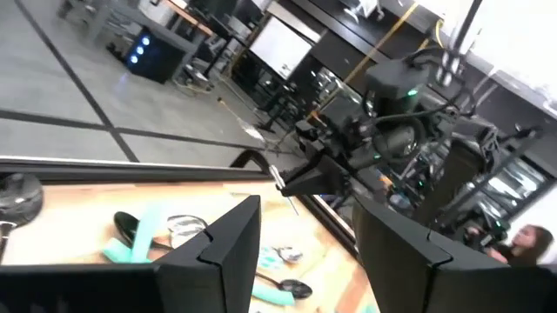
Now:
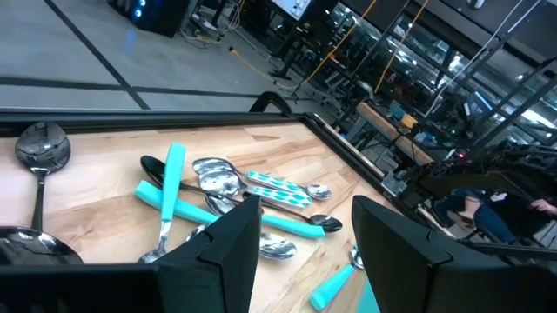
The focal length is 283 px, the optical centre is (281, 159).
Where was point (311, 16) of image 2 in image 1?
[297, 77]
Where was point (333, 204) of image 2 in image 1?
[305, 268]
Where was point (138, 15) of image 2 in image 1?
[134, 61]
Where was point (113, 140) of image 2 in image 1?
[89, 193]
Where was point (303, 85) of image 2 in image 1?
[286, 139]
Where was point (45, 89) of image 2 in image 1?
[25, 124]
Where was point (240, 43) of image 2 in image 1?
[229, 95]
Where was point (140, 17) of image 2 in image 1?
[136, 64]
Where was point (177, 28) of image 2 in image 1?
[169, 76]
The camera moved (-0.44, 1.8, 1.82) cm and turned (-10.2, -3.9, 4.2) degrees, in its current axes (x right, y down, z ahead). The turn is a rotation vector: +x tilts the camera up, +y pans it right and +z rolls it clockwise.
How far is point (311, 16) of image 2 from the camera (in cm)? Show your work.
Match in image 1: (297, 77)
Lens distortion: small
Without the rotation = (297, 77) rotated by (10.2, 3.9, -4.2) degrees = (310, 16)
Shift in x = 310 - 311 = -1 px, too small to triangulate
Estimated depth ≈ 431.3 cm
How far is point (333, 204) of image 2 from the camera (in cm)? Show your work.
Match in image 1: (305, 268)
Lens distortion: small
Without the rotation = (305, 268) rotated by (10.2, 3.9, -4.2) degrees = (329, 211)
Shift in y = 211 - 204 = 7 px, too small to triangulate
Estimated depth ≈ 54.1 cm
